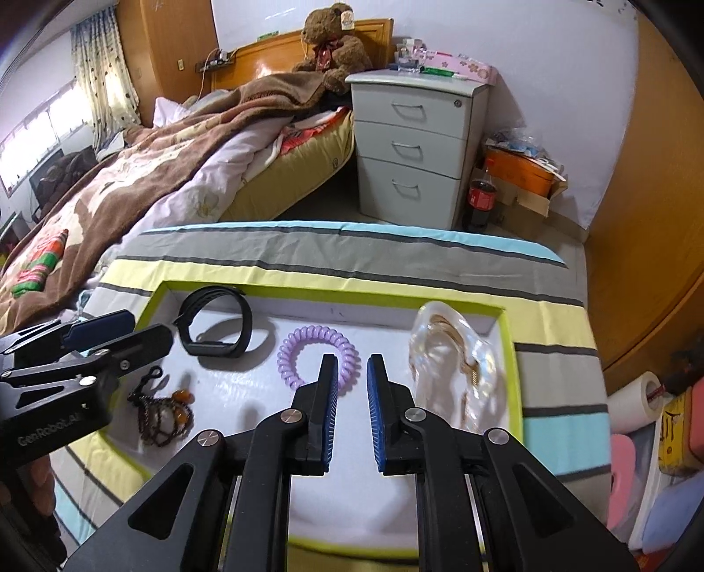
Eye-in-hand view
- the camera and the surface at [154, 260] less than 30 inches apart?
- Yes
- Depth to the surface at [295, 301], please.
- 7.5 inches
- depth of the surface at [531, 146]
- 30.7 inches
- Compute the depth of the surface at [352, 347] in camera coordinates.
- 7.2 inches
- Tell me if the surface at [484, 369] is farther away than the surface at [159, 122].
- No
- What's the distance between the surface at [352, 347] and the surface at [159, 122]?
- 78.9 inches
